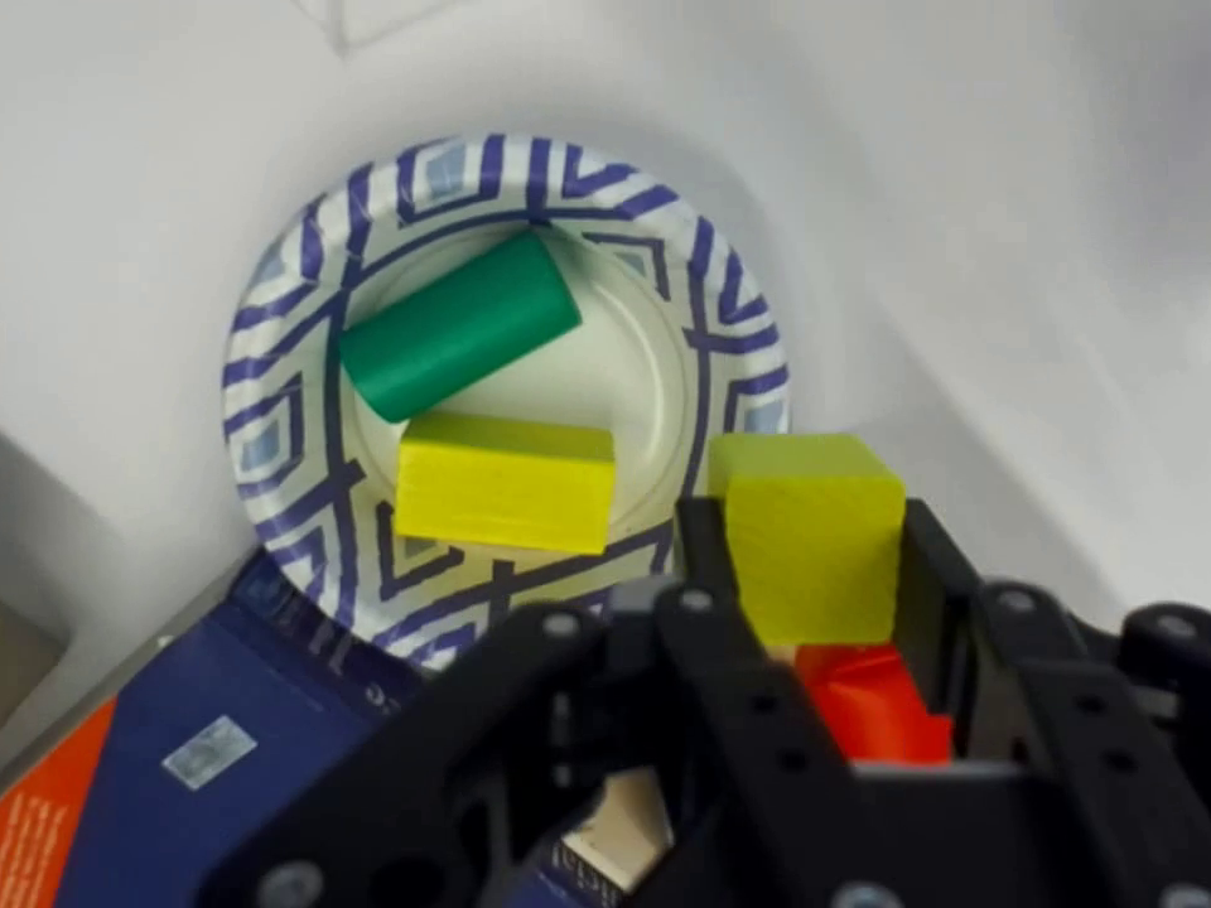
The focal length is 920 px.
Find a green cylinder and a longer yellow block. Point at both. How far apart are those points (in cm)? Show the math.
Green cylinder: at (459, 324), depth ~ 24.8 cm
Longer yellow block: at (503, 488), depth ~ 26.4 cm
Offset across the image ~ 4.6 cm
Depth offset = 26.4 - 24.8 = 1.6 cm
Straight-line distance = sqrt(offset across the image**2 + depth offset**2) = sqrt(4.6**2 + 1.6**2) = 4.9 cm
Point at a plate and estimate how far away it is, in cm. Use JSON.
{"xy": [594, 377], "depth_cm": 28.1}
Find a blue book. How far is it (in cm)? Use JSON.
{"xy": [221, 758], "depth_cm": 25.4}
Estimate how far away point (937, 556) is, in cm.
14.2
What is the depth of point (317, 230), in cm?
21.7
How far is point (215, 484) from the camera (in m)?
0.290
